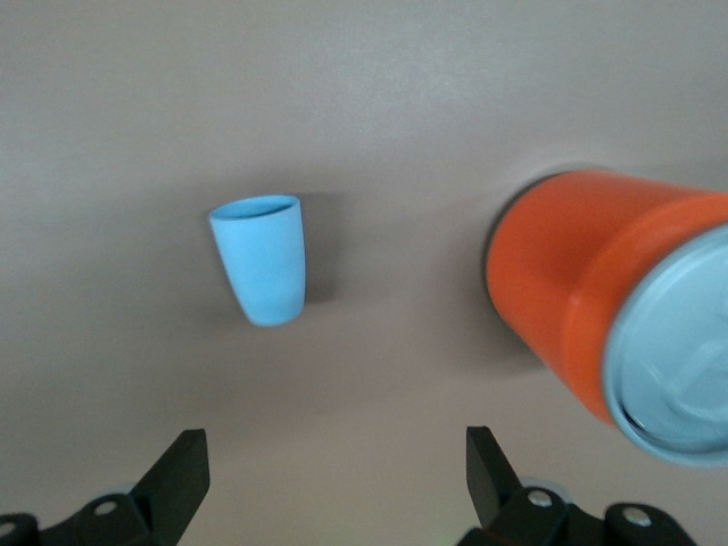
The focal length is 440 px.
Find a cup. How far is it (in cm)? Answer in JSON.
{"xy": [262, 259], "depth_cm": 36.8}
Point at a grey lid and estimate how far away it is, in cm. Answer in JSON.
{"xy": [684, 353], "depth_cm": 25.8}
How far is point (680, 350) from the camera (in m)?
0.258
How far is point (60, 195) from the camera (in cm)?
40.1
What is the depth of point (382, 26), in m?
0.374
